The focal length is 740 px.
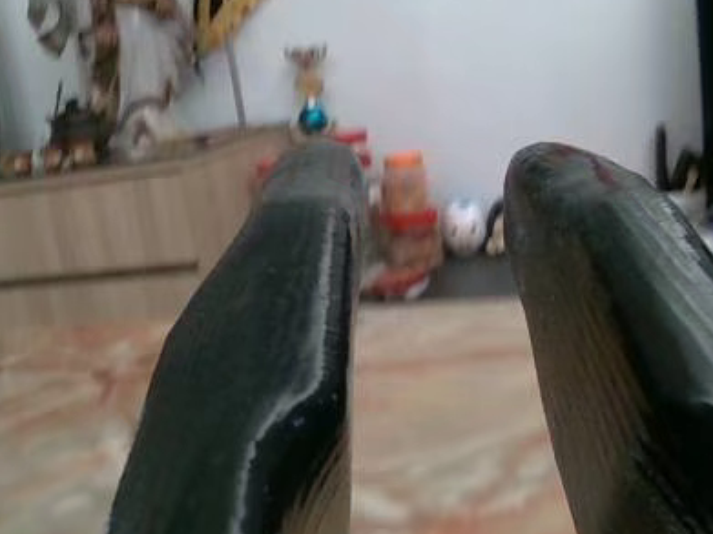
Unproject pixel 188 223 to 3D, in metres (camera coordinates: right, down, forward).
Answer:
(-0.260, -0.070, 1.125)

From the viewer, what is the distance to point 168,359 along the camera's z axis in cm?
6.3

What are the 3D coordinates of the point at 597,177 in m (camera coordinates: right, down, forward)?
(0.025, -0.010, 0.078)

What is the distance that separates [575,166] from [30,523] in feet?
1.62

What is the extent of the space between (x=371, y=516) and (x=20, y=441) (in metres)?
0.32

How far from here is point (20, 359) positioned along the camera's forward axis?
810mm

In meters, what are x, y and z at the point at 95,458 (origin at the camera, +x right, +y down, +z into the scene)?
(-0.195, 0.141, 0.554)

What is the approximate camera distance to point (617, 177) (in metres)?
0.08

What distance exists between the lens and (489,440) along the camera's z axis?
511 millimetres

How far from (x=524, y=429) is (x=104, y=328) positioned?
54.4 centimetres

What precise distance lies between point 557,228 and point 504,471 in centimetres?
42.1

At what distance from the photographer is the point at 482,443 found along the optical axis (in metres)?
0.51

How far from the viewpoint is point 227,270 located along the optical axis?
2.66 inches

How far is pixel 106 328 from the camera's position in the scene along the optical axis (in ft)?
2.86

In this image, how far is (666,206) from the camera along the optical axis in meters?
0.07

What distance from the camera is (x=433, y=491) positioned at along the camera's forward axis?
1.509 feet
